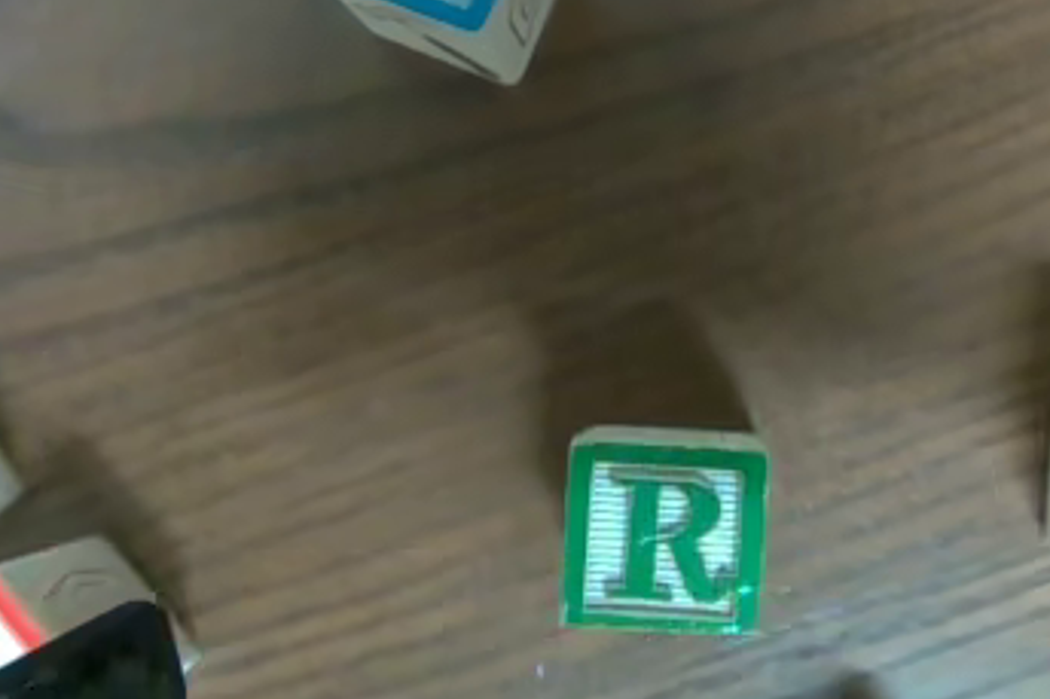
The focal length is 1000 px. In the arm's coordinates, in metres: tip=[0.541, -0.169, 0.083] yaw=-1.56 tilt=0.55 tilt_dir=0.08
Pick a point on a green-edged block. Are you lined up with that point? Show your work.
Green-edged block: at (666, 483)
Spot straight below the gripper: (659, 570)
Offset right in the image ≈ 0.001 m
Offset up in the image ≈ 0.013 m
Image right, in the arm's axes = (cos(yaw), sin(yaw)) = (cos(-1.56), sin(-1.56)) = (0.011, -1.000)
Image up, in the arm's axes = (-sin(yaw), cos(yaw)) = (1.000, 0.011)
Move = offset right * image right + offset up * image up = 0.001 * (0.011, -1.000) + 0.013 * (1.000, 0.011) = (0.013, -0.001) m
Target = tip + move = (0.541, -0.169) + (0.013, -0.001) = (0.554, -0.170) m
Length of the move = sqrt(0.013^2 + (-0.001)^2) = 0.013 m
Lined up (within 0.02 m)? 0.013 < 0.02, so yes
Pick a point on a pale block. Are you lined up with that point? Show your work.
Pale block: at (38, 596)
Spot straight below the gripper: (659, 570)
Offset right in the image ≈ -0.099 m
Offset up in the image ≈ -0.007 m
Image right, in the arm's axes = (cos(yaw), sin(yaw)) = (cos(-1.56), sin(-1.56)) = (0.011, -1.000)
Image up, in the arm's axes = (-sin(yaw), cos(yaw)) = (1.000, 0.011)
Move = offset right * image right + offset up * image up = -0.099 * (0.011, -1.000) + (-0.007) * (1.000, 0.011) = (-0.008, 0.099) m
Target = tip + move = (0.541, -0.169) + (-0.008, 0.099) = (0.533, -0.070) m
Length of the move = sqrt((-0.008)^2 + 0.099^2) = 0.099 m
Lined up (within 0.02 m)? 0.099 >= 0.02, so no
